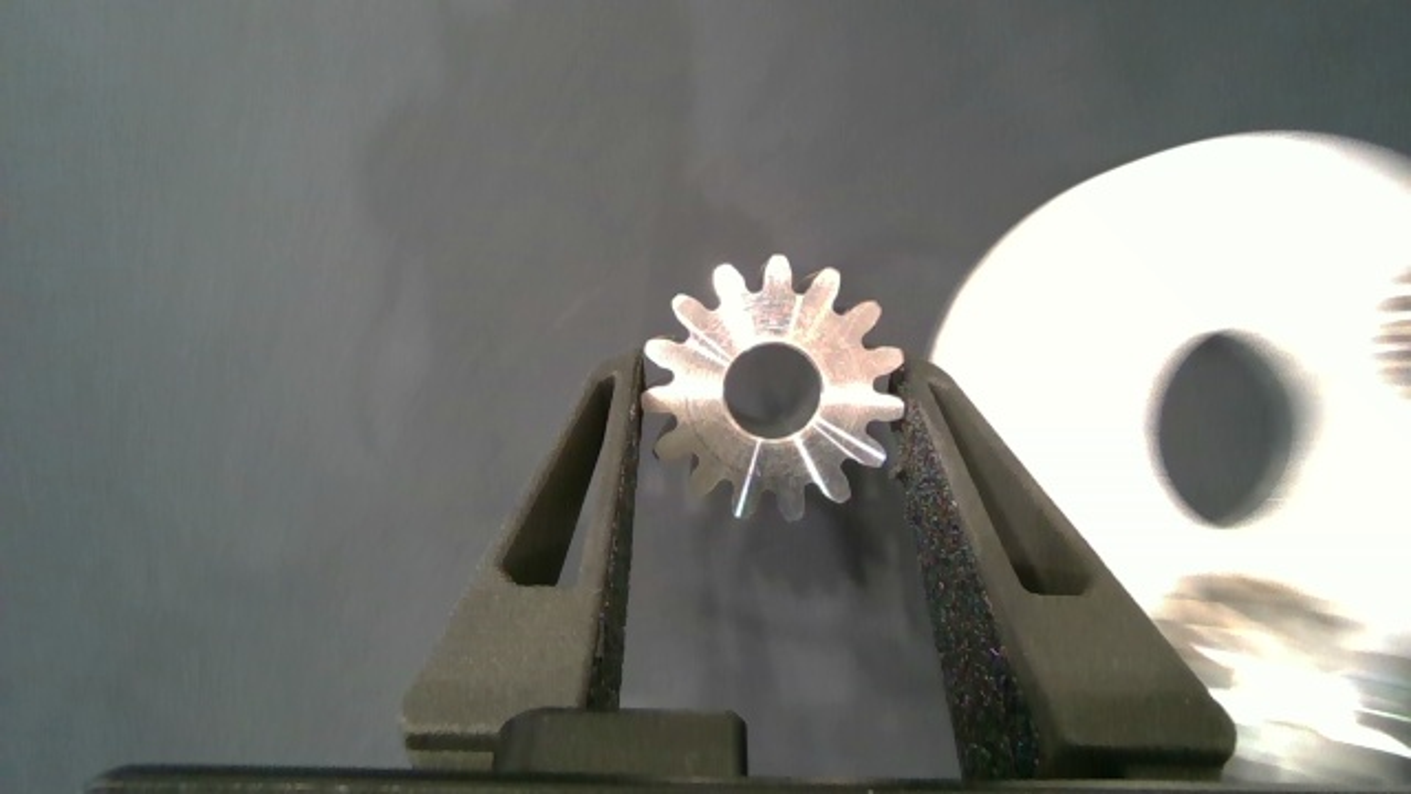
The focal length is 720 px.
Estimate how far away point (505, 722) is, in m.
0.062
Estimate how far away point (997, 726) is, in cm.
7.6
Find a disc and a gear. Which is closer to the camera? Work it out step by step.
Disc: pixel (1169, 329), depth ≈ 17.3 cm
Gear: pixel (772, 316), depth ≈ 11.4 cm
Comparison: 11.4 < 17.3
Answer: gear
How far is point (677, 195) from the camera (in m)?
0.182
